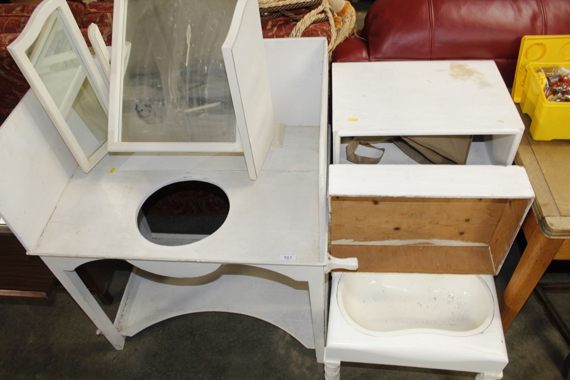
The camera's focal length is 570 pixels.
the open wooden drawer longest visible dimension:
55 cm
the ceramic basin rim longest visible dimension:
41 cm
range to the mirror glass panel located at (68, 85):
158 cm
